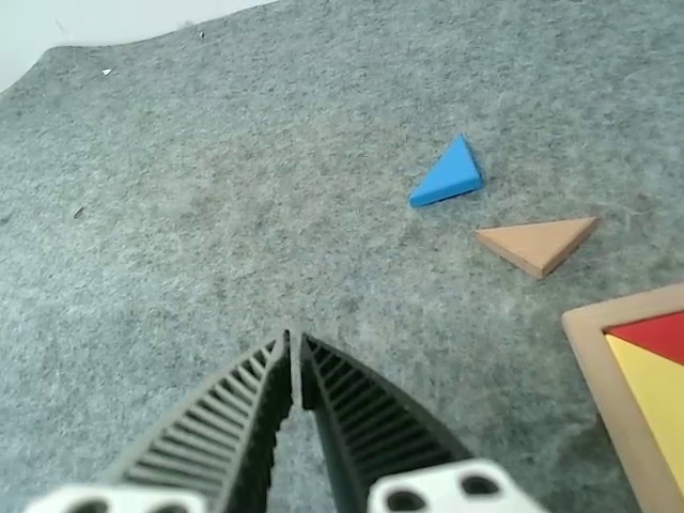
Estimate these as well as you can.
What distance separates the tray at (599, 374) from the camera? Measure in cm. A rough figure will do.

Approx. 17 cm.

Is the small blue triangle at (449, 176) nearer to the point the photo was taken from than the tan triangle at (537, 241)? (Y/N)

N.

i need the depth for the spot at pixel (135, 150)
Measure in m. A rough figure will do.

Approx. 0.37 m.

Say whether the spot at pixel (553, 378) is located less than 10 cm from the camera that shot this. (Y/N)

N.

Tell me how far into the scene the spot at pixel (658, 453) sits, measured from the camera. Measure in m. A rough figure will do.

Approx. 0.14 m.

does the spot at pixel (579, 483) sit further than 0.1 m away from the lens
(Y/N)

Y.

